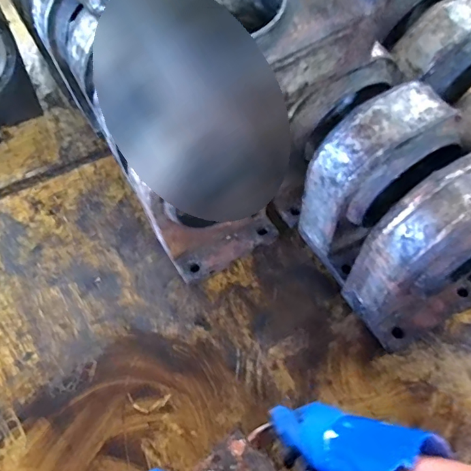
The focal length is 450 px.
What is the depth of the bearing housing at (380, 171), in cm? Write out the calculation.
Opposite edges: (439, 96), (304, 241)
Physical size: about 32.0 cm
Size in pixels = sqrt((439 - 304)^2 + (241 - 96)^2) = 198 px
Depth = focal length * physical size / size in pixels = 450 * 32.0 / 198 = 72.7 cm
